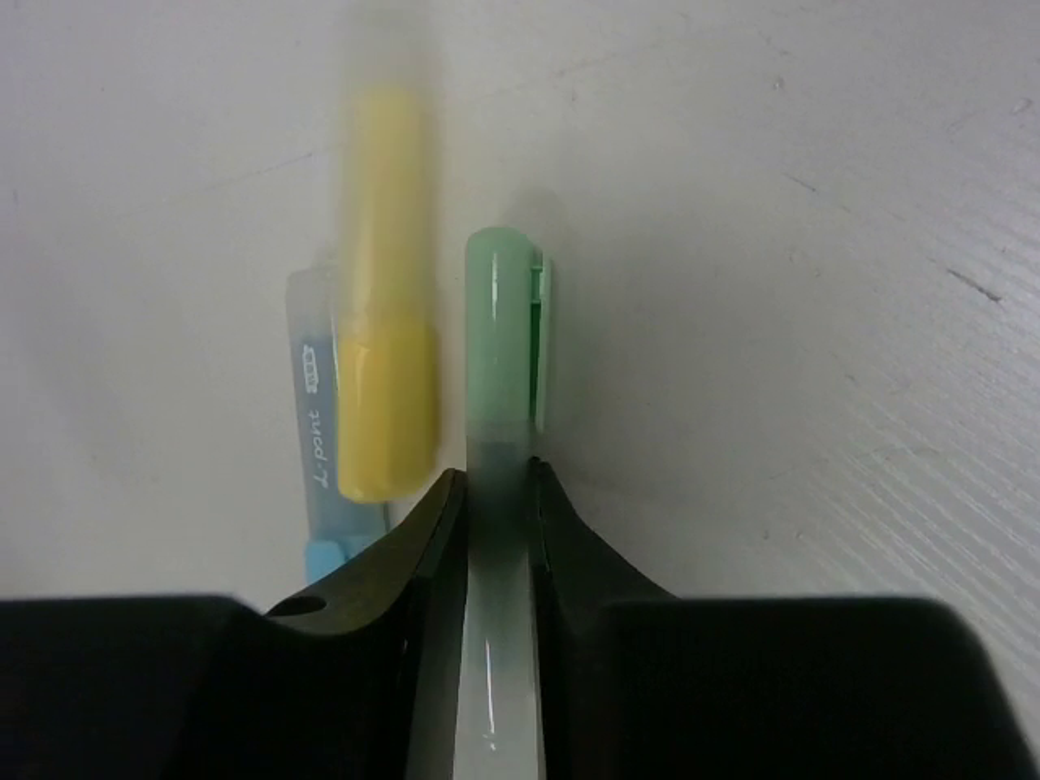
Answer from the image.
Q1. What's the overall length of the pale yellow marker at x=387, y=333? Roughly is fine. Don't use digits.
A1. eleven centimetres

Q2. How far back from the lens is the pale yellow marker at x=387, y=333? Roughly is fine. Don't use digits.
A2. fifteen centimetres

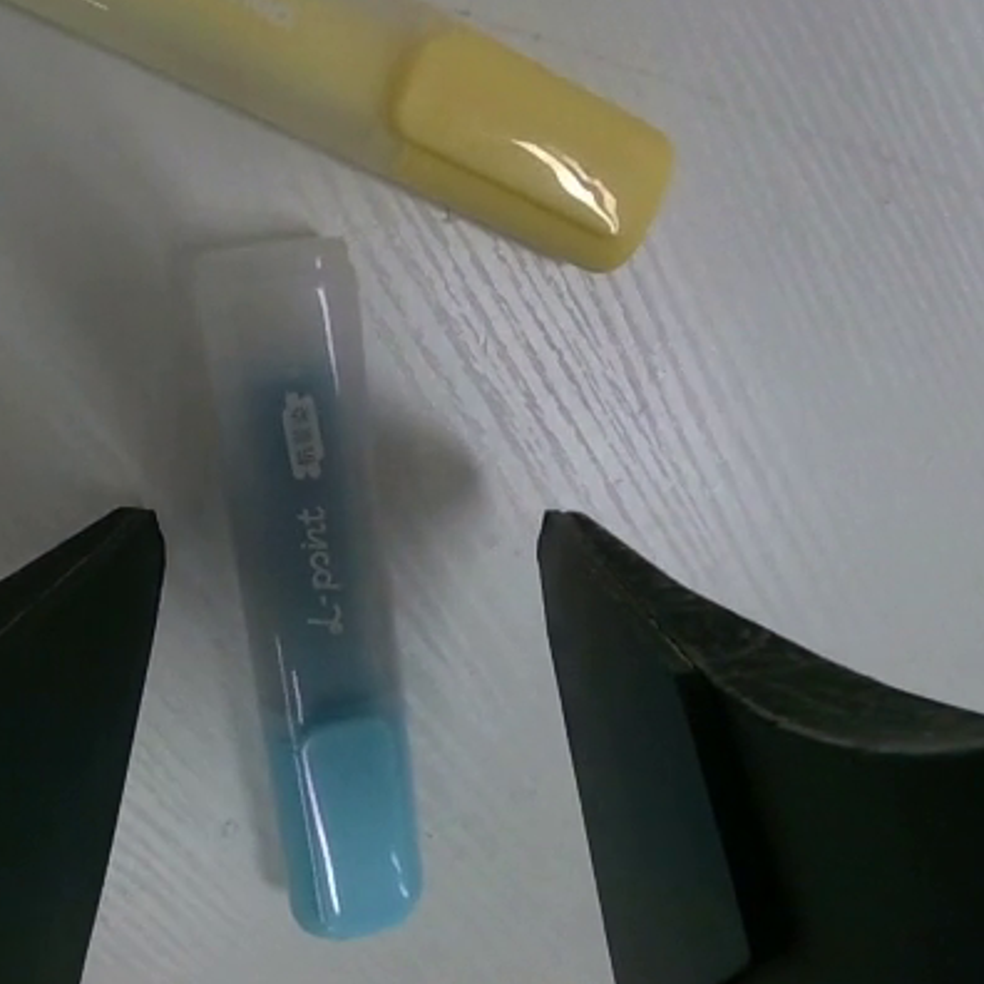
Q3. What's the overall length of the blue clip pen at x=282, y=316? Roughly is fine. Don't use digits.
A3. eleven centimetres

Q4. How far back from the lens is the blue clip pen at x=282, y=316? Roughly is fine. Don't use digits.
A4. fourteen centimetres

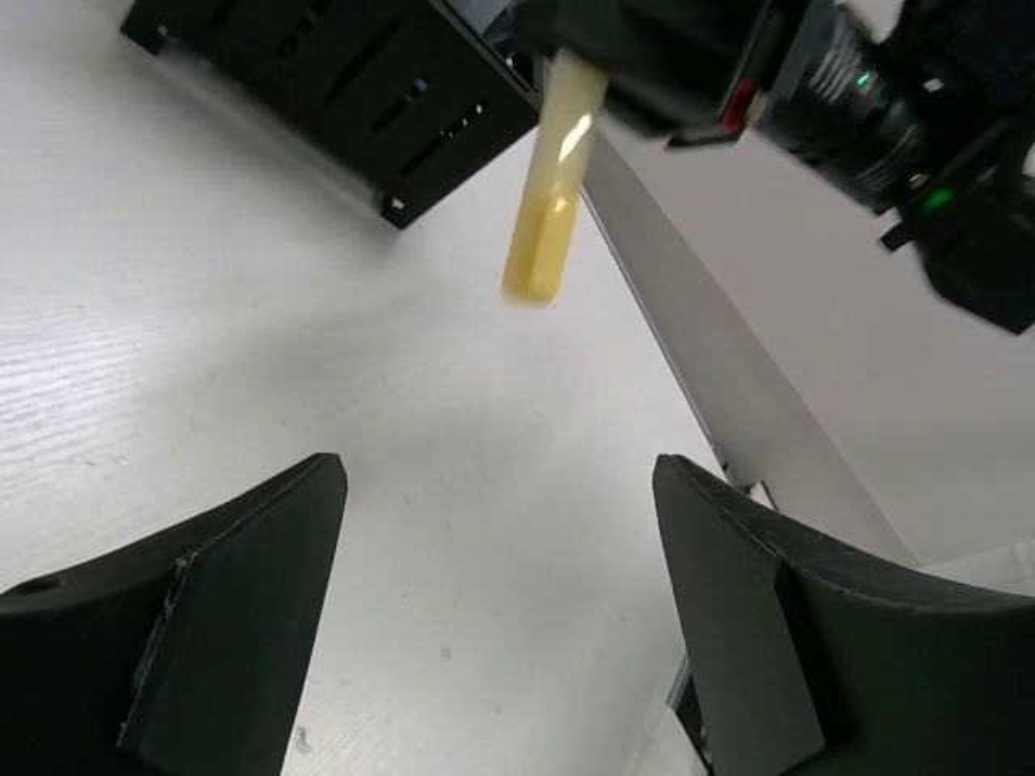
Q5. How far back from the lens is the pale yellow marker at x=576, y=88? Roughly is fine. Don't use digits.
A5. twenty-four centimetres

